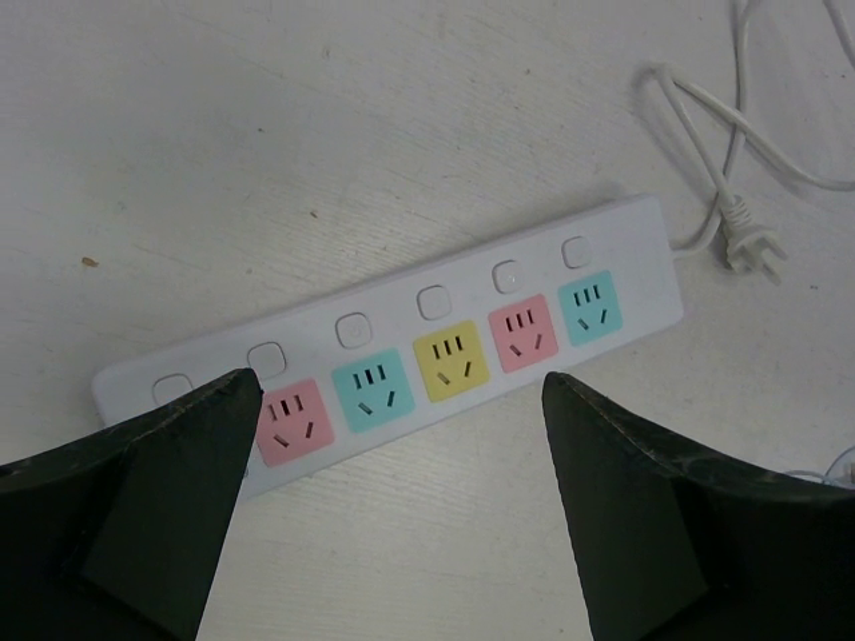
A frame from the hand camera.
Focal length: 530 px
**Question:** Vertically in the image, from the power strip to the plug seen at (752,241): up or down?
**Answer:** Up

**Question:** Judging by the picture, is the power strip right of the gripper or left of it?
**Answer:** Left

**Question:** In which horizontal direction in the image should the gripper be moved to line up with the plug?
**Answer:** Right

